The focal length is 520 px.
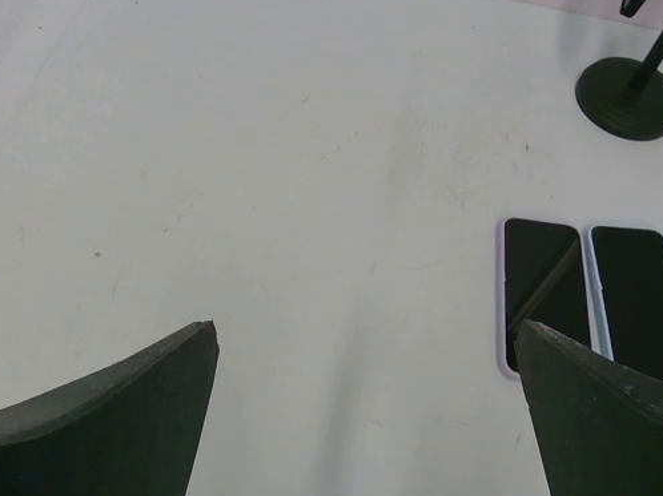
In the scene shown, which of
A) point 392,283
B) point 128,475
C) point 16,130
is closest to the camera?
point 128,475

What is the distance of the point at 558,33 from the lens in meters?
0.602

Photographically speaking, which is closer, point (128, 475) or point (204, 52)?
point (128, 475)

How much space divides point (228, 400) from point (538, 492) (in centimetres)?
23.3

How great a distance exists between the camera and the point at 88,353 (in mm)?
398

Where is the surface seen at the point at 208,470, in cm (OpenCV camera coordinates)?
(-8.5, 15.4, 35.8)

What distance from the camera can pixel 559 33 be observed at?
60.2cm

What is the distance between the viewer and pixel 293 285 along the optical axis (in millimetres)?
430

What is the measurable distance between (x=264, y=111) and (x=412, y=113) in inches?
5.81

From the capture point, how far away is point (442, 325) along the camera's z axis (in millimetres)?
415

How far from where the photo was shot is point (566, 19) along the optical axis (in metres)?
0.615

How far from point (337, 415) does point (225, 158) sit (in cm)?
25.7

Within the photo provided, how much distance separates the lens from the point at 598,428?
0.092 m

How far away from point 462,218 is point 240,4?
1.176 ft

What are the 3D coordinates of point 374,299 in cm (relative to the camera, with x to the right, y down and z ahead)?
(3.6, 4.3, 42.5)

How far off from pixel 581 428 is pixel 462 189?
401mm

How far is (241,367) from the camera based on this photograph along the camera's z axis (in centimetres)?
39.5

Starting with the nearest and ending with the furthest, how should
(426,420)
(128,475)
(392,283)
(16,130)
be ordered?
(128,475) → (426,420) → (392,283) → (16,130)

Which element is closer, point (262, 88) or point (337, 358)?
point (337, 358)

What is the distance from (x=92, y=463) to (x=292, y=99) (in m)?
0.486

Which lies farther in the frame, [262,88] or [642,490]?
[262,88]

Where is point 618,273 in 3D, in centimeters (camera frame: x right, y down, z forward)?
(24.7, 2.2, 43.0)

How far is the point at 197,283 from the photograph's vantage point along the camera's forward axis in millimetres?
429
